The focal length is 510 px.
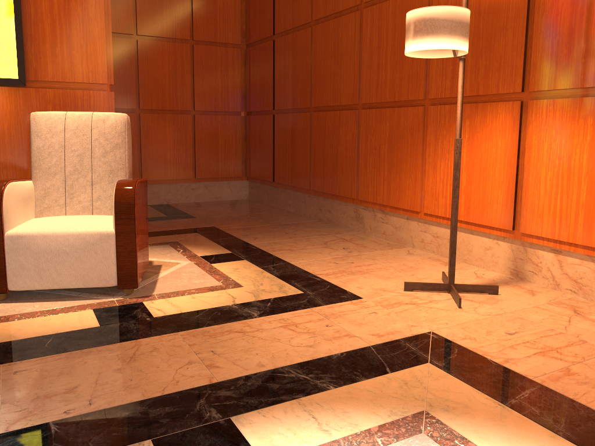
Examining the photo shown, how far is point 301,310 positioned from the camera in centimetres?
249

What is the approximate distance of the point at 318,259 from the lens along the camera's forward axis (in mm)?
3501

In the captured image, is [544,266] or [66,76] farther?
[66,76]

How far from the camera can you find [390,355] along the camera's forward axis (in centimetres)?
201

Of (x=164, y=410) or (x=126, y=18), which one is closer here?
(x=164, y=410)

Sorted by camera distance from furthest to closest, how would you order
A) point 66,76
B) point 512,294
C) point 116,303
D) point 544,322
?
point 66,76, point 512,294, point 116,303, point 544,322

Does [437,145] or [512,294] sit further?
[437,145]

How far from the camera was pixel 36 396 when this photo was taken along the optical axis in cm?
168

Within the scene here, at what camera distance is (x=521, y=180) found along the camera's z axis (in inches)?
117

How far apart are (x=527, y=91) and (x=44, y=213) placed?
9.27ft

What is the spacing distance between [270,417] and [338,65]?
3.51m

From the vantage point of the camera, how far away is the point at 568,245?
9.00 ft

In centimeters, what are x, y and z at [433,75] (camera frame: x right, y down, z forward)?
(93, -86, 351)

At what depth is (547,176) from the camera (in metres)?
2.80

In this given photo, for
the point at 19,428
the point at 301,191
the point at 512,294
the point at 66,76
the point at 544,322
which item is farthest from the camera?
the point at 301,191

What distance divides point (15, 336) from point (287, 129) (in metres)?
3.68

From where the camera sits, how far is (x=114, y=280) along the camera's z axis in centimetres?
267

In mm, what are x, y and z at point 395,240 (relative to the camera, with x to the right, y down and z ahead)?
(775, 297, 4049)

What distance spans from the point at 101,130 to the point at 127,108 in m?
2.88

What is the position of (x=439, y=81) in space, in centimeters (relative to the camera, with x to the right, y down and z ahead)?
(96, -81, 347)

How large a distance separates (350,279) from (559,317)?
3.65 feet

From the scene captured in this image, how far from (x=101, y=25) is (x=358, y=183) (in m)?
2.28

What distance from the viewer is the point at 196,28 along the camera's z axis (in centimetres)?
593
